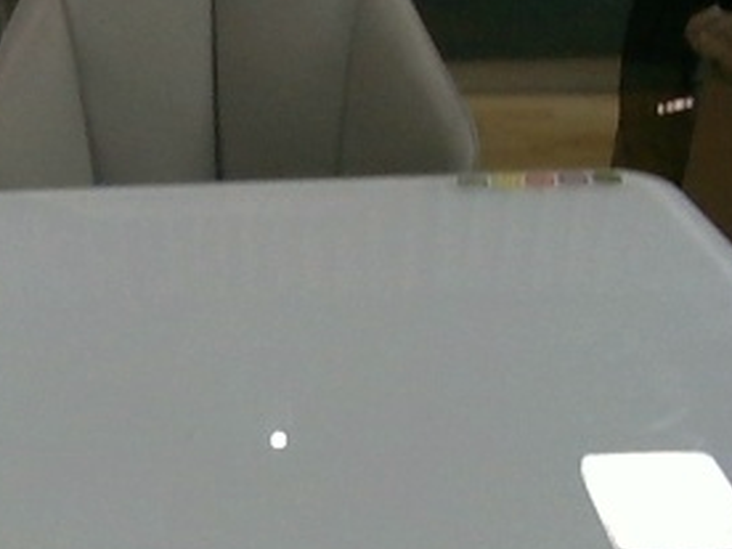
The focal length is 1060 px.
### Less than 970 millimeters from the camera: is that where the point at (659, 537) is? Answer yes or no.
yes

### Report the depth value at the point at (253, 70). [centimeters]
101.7 centimeters

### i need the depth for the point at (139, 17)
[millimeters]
993 millimeters

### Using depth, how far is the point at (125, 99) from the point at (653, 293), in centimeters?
52.0 centimeters

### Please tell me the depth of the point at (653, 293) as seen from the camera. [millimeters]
759 millimeters

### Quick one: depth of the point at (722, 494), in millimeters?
558 millimeters

